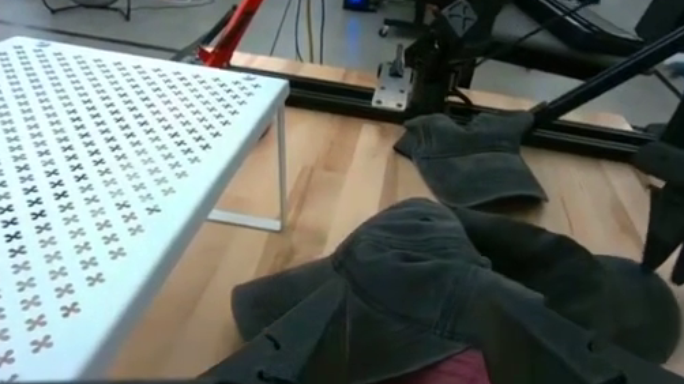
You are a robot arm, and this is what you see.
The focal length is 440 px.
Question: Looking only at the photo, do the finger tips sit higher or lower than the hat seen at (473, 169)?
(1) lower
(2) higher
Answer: 1

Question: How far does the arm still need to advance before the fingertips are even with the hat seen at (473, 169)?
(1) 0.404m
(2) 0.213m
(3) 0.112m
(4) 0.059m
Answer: 1

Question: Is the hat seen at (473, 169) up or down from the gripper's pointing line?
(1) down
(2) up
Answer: 1

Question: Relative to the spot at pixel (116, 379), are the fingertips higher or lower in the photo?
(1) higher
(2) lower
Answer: 1

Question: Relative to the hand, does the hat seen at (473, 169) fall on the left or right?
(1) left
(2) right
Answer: 2

